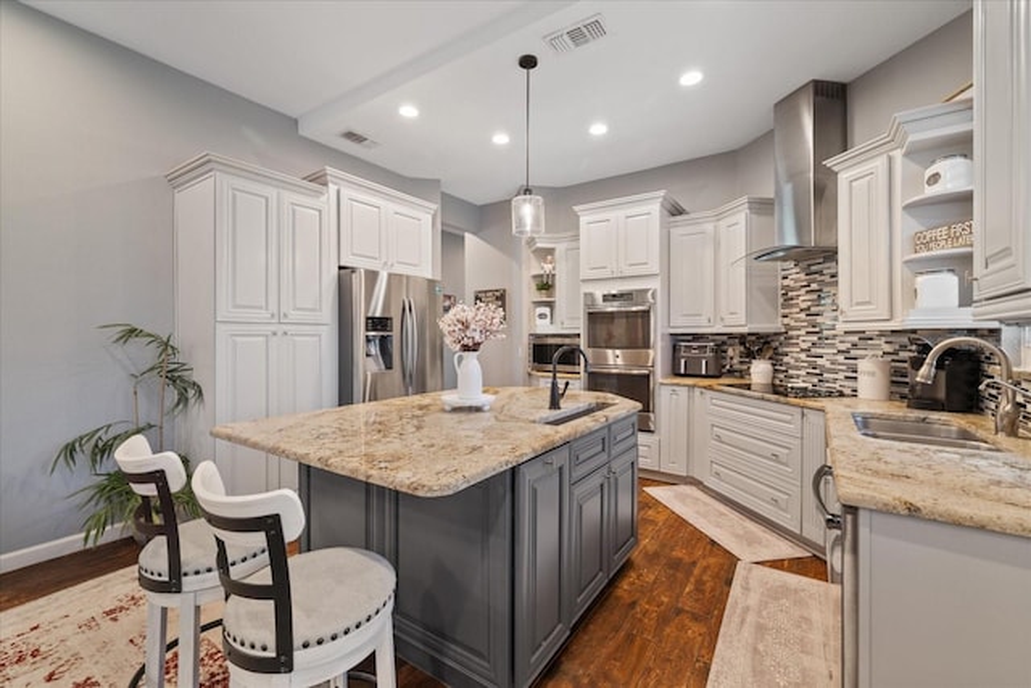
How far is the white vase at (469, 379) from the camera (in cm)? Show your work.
Endpoints: (466, 351), (470, 401)
True size ~ 26.3 cm
Size in pixels = sqrt((470 - 466)**2 + (401 - 351)**2) = 50 px
Focal length ~ 430 px
Depth = focal length * true size / size in pixels = 430 * 26.3 / 50 = 226.2 cm
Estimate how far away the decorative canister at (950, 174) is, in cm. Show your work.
Endpoints: (923, 174), (972, 174)
True size ~ 22.7 cm
Size in pixels = 972 - 923 = 49 px
Depth = focal length * true size / size in pixels = 430 * 22.7 / 49 = 199.2 cm
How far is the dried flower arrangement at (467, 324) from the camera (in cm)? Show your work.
Endpoints: (438, 327), (505, 327)
True size ~ 33.7 cm
Size in pixels = 505 - 438 = 67 px
Depth = focal length * true size / size in pixels = 430 * 33.7 / 67 = 216.3 cm
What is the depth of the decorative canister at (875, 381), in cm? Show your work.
Endpoints: (873, 356), (873, 400)
True size ~ 27.1 cm
Size in pixels = 400 - 356 = 44 px
Depth = focal length * true size / size in pixels = 430 * 27.1 / 44 = 264.8 cm
